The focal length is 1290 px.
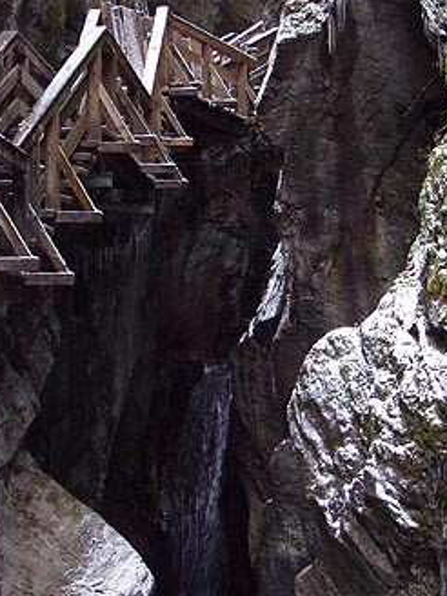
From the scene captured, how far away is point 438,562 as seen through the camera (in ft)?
27.4

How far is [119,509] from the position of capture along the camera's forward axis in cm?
1824

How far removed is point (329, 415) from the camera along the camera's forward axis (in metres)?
9.48

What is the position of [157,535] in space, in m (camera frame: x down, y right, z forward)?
(3.47, -0.97, 18.99)

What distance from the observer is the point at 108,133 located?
1116 cm

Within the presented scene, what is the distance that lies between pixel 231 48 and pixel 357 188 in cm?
293

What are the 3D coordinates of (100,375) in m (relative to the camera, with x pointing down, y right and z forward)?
(0.89, -1.41, 14.88)

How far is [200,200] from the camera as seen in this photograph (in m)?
19.1

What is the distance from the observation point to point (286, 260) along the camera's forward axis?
1510 cm

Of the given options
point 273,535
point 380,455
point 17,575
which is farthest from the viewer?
point 273,535

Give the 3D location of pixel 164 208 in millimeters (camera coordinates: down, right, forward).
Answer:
(-1300, -853, 18655)

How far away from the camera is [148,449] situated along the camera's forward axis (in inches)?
754

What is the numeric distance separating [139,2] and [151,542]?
7656mm

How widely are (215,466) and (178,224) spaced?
3.74 m

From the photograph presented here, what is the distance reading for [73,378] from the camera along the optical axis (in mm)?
14397

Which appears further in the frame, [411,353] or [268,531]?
[268,531]

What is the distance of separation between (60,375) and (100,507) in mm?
2430

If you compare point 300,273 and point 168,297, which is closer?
point 300,273

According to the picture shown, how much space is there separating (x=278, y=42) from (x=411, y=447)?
598 centimetres

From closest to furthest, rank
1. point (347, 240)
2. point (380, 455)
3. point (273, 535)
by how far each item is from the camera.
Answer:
point (380, 455), point (347, 240), point (273, 535)

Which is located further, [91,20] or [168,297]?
[168,297]

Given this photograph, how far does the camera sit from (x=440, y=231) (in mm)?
8978

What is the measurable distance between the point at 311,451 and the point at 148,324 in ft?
27.5
